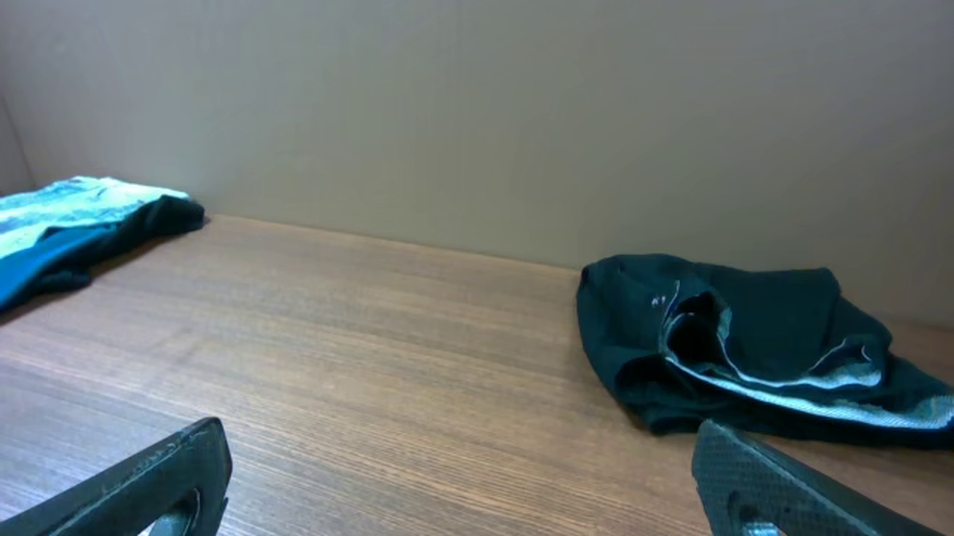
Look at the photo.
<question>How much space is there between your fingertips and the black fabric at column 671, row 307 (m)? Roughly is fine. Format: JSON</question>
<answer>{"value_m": 0.33}</answer>
